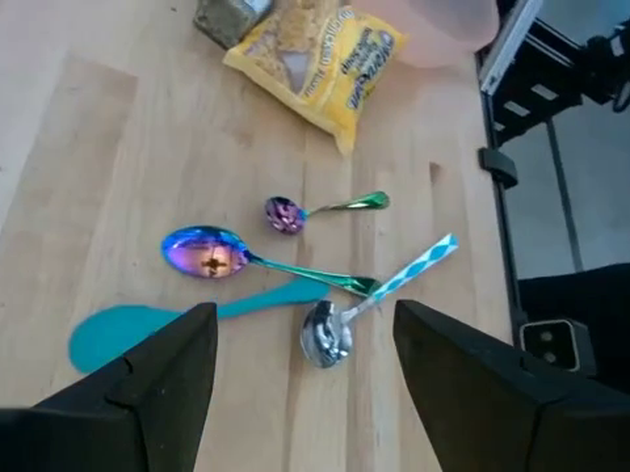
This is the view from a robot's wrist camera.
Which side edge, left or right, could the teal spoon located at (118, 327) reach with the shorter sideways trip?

left

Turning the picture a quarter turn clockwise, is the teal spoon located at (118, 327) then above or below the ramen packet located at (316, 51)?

above

